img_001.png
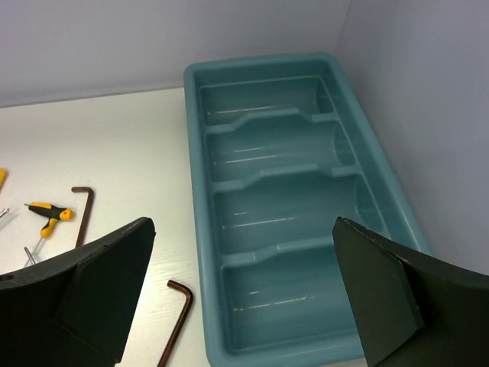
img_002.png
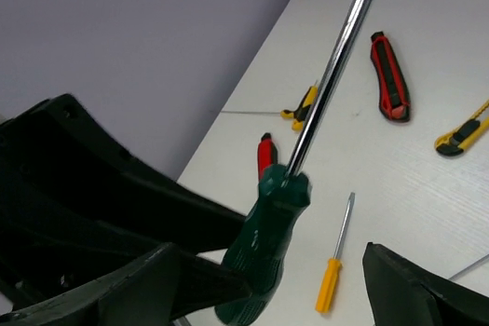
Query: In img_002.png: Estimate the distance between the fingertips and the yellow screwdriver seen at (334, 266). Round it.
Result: Around 32 centimetres.
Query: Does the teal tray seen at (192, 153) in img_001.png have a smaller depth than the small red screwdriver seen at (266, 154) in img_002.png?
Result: Yep.
